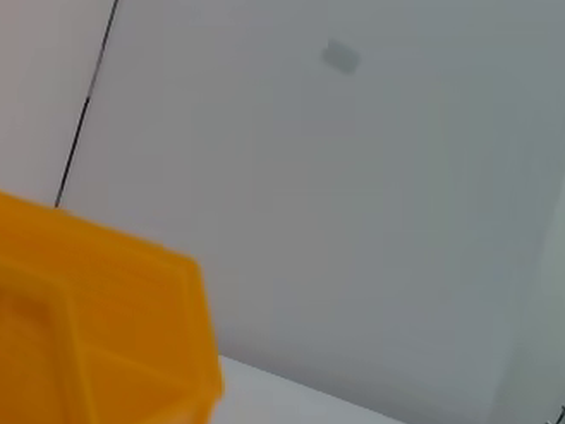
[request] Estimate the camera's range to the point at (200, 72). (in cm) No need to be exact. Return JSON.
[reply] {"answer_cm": 86}
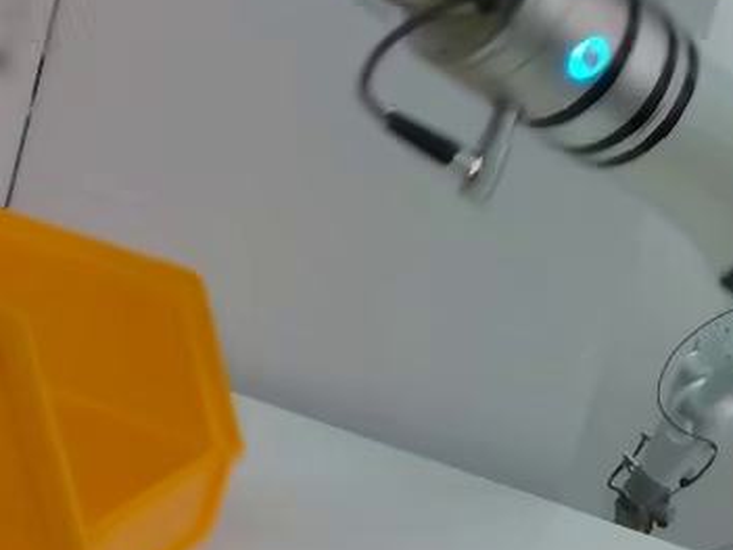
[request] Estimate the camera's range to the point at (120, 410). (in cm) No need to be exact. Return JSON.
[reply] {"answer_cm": 49}
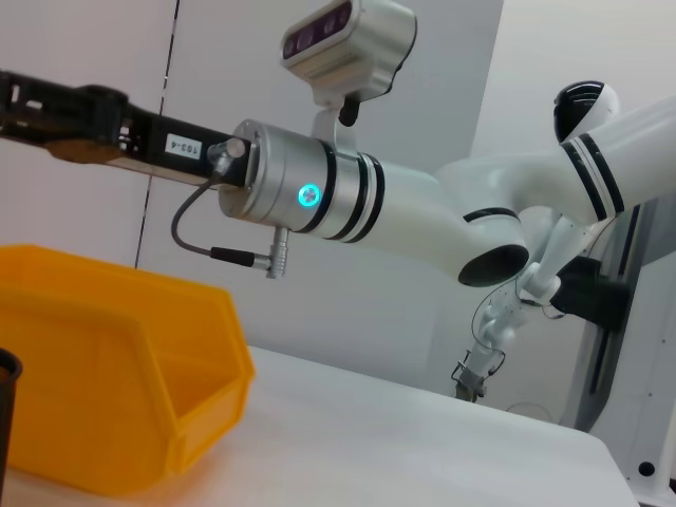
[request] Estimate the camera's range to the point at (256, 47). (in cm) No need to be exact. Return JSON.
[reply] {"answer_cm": 79}
